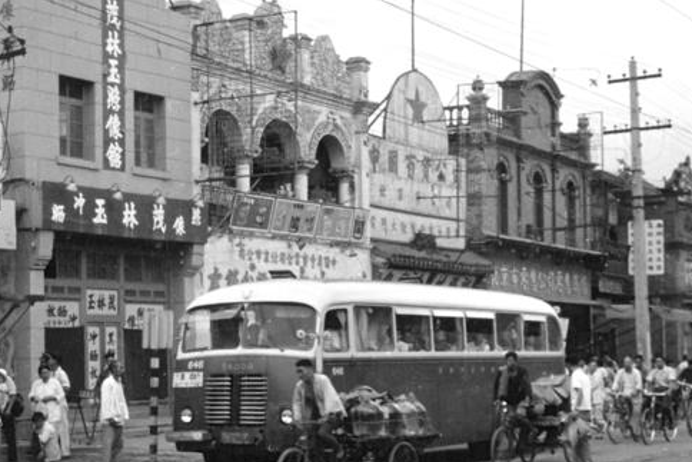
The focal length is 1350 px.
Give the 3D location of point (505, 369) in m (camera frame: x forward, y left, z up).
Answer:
(21.05, -2.49, -2.16)

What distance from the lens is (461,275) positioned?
41.5 metres

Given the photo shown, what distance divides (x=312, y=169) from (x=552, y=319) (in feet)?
37.6

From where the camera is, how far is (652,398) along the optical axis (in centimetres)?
2765

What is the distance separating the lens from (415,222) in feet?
131

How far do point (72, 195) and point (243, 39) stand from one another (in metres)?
6.94

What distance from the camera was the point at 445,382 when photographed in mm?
22165

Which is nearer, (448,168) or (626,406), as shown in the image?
(626,406)

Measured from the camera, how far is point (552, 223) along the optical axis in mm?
48869

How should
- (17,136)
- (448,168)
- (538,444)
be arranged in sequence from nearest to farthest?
(538,444)
(17,136)
(448,168)

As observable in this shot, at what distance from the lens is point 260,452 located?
1871 cm

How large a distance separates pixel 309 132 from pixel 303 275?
3664 millimetres

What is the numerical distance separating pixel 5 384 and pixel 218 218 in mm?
11298

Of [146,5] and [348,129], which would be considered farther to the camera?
[348,129]

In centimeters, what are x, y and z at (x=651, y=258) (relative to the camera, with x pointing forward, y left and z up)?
(5211, -1180, -105)

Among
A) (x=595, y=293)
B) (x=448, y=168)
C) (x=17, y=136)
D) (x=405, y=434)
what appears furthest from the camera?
(x=595, y=293)

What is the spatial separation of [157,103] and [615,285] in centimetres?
2949

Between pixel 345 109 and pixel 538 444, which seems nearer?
pixel 538 444

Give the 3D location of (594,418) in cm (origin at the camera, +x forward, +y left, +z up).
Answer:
(2805, -516, -390)

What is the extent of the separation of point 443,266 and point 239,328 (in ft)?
68.4

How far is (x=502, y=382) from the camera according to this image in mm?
21080

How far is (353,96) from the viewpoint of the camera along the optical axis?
3629cm

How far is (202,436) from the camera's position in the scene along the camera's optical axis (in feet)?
62.0
